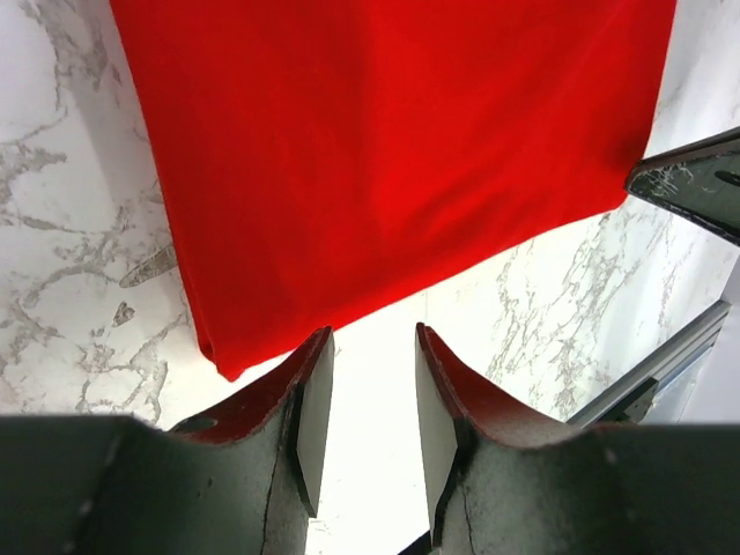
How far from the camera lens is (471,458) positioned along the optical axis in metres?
0.061

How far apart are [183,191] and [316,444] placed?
0.260 feet

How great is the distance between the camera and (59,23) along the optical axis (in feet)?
0.355

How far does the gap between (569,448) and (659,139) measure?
342 mm

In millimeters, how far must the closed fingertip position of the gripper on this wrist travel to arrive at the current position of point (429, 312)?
96

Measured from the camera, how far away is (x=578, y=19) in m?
0.186

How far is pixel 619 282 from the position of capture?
1.226 ft

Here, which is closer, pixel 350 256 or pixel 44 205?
pixel 44 205

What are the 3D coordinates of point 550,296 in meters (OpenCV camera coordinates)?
(0.121, 0.012, 0.313)

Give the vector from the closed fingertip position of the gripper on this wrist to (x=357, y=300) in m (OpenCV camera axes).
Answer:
(-0.006, -0.010, 0.036)

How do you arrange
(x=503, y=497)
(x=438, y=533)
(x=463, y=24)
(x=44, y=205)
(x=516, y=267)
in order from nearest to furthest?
(x=503, y=497) < (x=438, y=533) < (x=44, y=205) < (x=463, y=24) < (x=516, y=267)

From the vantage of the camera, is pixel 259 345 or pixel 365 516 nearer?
pixel 259 345

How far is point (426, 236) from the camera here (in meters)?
0.192

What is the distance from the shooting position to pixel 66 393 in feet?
0.482

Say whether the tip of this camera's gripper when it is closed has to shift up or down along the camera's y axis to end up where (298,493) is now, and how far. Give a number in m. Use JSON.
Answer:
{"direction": "down", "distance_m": 0.022}

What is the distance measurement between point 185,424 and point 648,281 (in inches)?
17.42

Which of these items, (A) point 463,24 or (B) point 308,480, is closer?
(B) point 308,480

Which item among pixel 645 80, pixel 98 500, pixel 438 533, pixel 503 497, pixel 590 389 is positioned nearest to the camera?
pixel 98 500

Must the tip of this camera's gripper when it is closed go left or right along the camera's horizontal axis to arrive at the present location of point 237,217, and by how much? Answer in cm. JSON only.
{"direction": "left", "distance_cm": 4.1}

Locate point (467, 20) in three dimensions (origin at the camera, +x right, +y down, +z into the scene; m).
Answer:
(0.032, -0.091, 0.158)

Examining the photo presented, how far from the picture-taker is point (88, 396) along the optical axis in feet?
0.496

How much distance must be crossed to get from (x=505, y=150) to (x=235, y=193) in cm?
12.1

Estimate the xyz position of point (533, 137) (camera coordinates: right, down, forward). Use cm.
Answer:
(7.2, -6.5, 20.7)

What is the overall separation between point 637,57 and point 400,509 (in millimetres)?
309

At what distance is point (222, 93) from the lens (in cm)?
12.4

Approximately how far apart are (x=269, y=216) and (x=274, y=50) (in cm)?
4.9

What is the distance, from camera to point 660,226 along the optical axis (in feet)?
1.232
